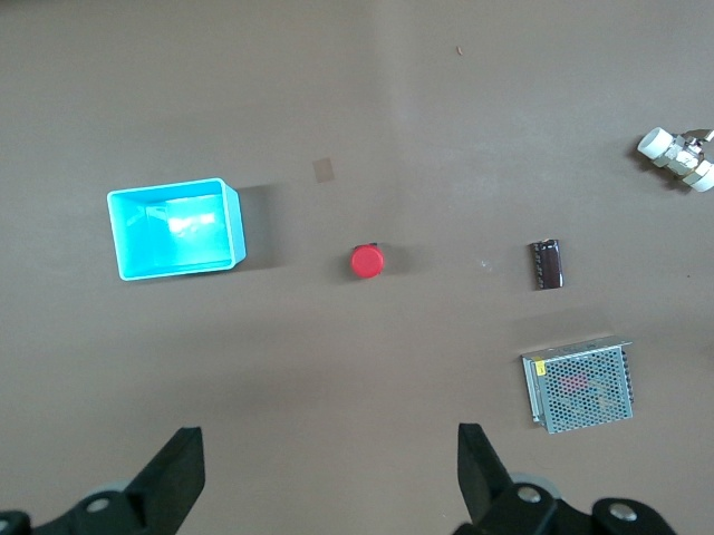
[request] Along the approach direction, how far must the gripper still advance to reach the red button at (368, 259) (inches)?
[reply] 14 inches
[request] Does the red button at (368, 259) lie on the left-hand or right-hand side of the gripper?
[reply] right
[request] how far is the red button at (368, 259) off the gripper line vertically in the hand cam
Measure in inches.
[reply] 2 inches up
